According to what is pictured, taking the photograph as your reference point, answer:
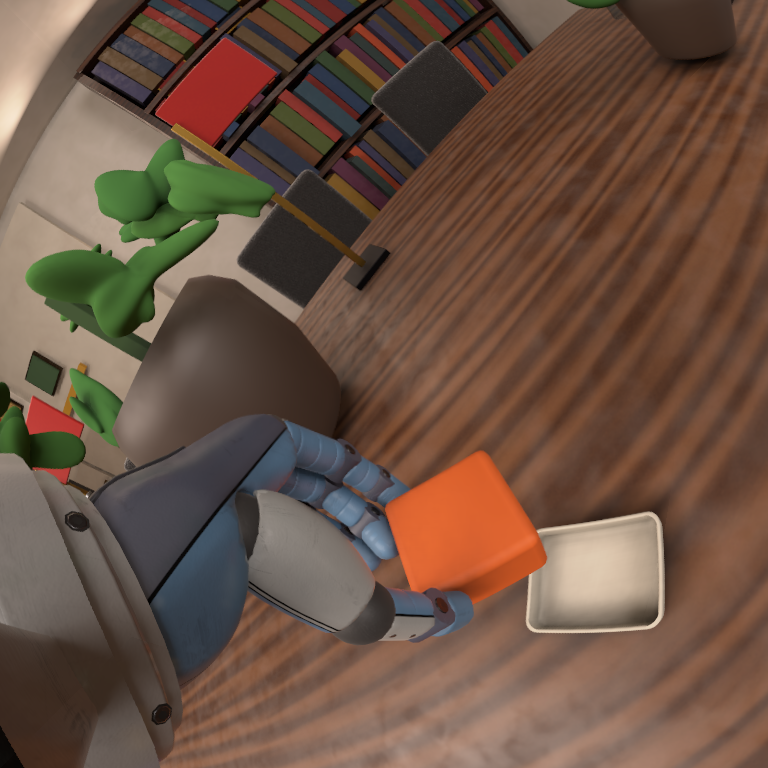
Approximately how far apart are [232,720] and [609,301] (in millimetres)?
792

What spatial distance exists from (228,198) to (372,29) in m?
2.969

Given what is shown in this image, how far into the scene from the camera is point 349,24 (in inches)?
76.29

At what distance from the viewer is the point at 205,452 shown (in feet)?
0.262

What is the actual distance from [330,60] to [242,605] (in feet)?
10.501

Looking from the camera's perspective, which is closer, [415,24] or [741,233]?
[741,233]

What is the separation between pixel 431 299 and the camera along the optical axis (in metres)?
0.542

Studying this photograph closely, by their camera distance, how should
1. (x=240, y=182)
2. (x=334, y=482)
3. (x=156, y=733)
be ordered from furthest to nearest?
(x=240, y=182) > (x=334, y=482) > (x=156, y=733)

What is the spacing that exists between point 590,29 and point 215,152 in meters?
1.074

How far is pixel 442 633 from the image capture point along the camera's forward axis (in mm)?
101

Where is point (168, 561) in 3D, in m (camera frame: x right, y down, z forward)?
(-0.035, 0.029, 0.050)

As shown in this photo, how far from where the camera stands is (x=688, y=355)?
0.769ft

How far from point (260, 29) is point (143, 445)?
121.19 inches

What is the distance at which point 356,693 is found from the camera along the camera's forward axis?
0.302 metres

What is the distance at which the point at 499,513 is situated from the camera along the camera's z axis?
12.5 cm

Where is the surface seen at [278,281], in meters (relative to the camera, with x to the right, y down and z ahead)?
(-0.459, -0.446, 1.543)

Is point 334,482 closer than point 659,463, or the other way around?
point 334,482

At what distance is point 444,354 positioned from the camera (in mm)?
464

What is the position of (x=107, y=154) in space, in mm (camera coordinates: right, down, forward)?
(-2284, -1895, 2074)

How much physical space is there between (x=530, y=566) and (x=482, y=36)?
155.55 inches

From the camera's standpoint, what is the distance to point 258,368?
42.4 centimetres

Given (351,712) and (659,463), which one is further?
(351,712)

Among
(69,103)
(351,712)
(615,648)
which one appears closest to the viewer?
(615,648)
